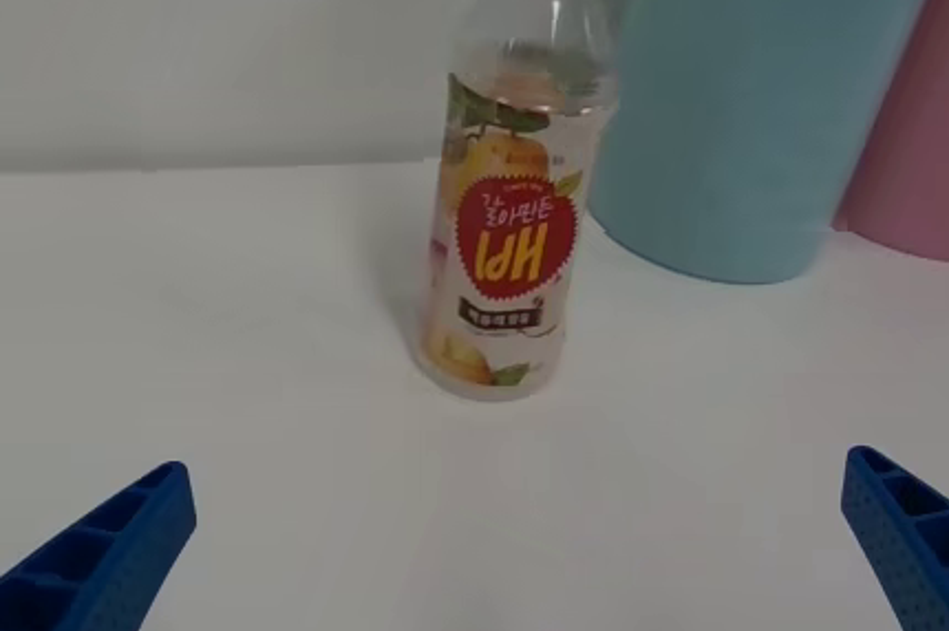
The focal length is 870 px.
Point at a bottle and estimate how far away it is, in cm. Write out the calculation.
Position in the image: (530, 87)
Edge pixels: (447, 128), (592, 157)
Span in pixels = sqrt((592 - 447)^2 + (157 - 128)^2) = 148 px
Actual span: about 5.7 cm
Depth = focal length * actual span / span in pixels = 870 * 5.7 / 148 = 33.5 cm
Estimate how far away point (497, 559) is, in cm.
30.6
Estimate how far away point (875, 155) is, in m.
0.552
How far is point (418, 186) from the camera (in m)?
0.536
